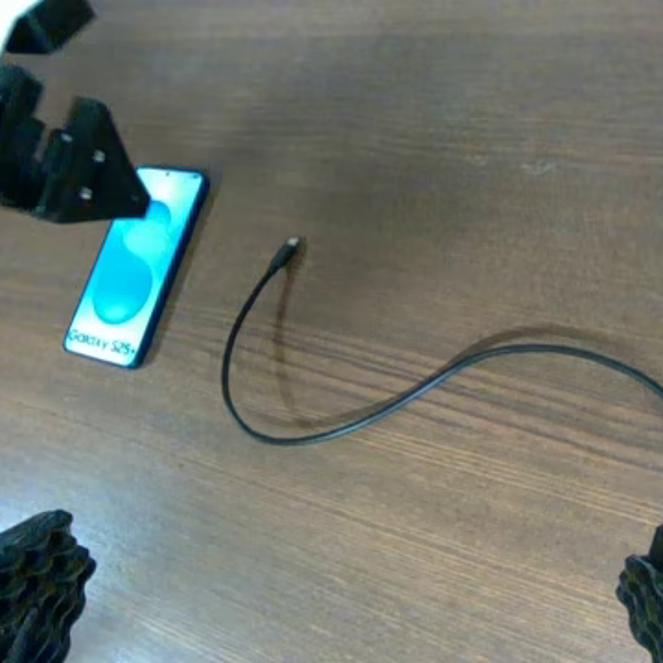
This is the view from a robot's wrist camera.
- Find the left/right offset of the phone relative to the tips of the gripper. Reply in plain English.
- My estimate is 17.1 cm to the left.
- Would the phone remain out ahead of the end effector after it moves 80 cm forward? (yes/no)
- No.
